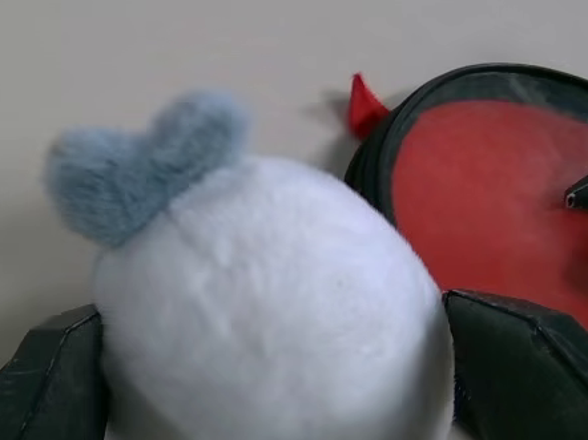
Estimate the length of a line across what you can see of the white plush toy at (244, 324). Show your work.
True span: about 6.0 cm
Edges: (103, 354), (433, 284)
Span in pixels = sqrt((433 - 103)^2 + (354 - 284)^2) = 337 px
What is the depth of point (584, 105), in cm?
22.2
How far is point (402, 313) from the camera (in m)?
0.09
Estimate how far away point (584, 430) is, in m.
0.06
